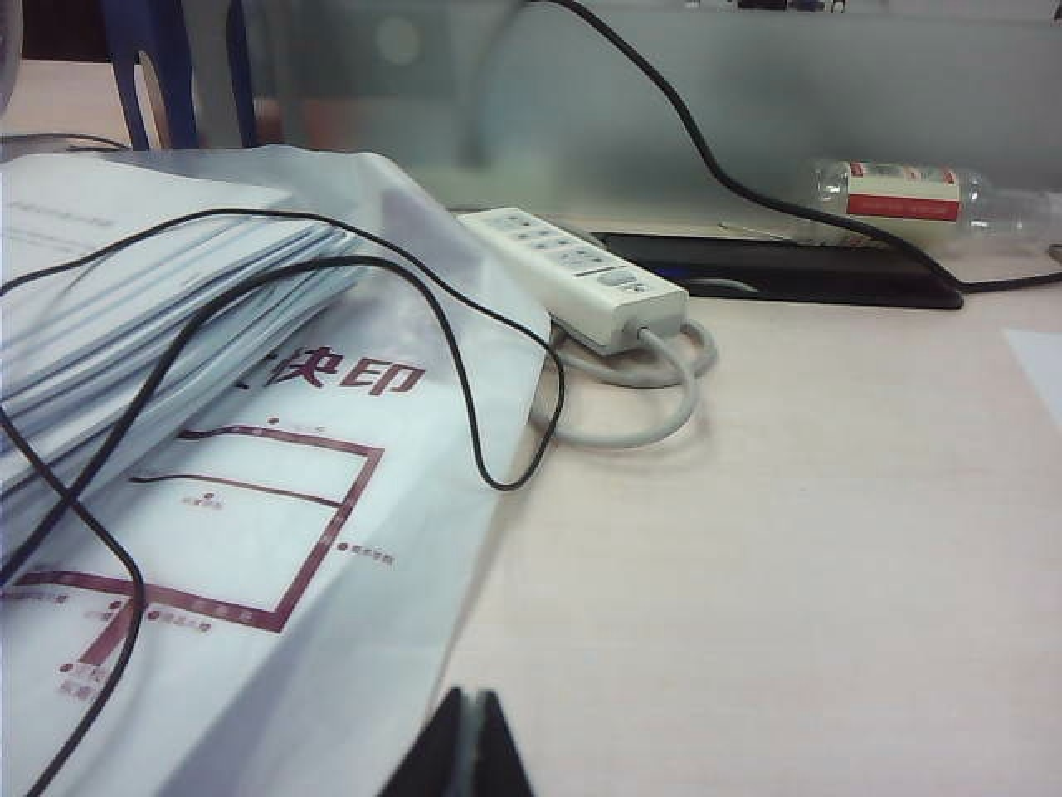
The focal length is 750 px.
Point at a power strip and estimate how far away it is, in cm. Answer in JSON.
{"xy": [603, 298], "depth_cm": 41.9}
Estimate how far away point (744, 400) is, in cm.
41.3
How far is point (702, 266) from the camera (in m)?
0.54
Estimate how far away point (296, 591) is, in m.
0.26
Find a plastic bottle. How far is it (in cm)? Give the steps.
Position in the image: (941, 208)
Edge pixels: (931, 247), (937, 168)
Span in pixels = √((937 - 931)² + (247 - 168)²) = 79 px
Real span ≈ 5.8 cm
Depth = focal length · real span / span in pixels = 750 · 5.8 / 79 = 55.1 cm
